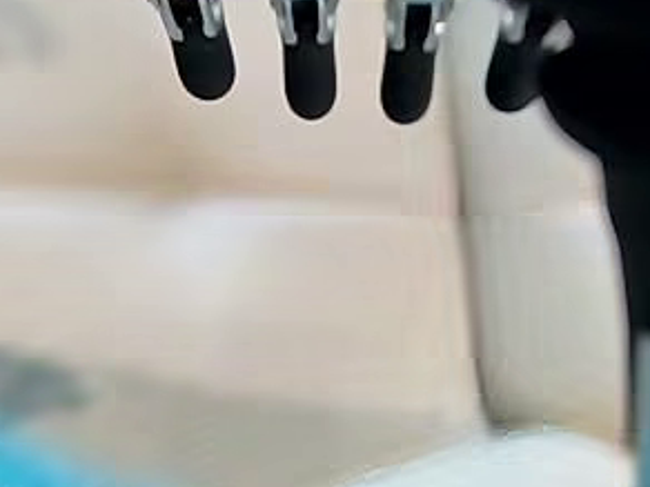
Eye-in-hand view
camera distance the surface at 408,403 minus the surface at 579,5 (millimetres) = 367
camera distance the surface at 335,454 minus the surface at 114,348 (millimetres) = 77
camera distance the surface at 317,368 minus the surface at 611,194 (millimetres) = 307
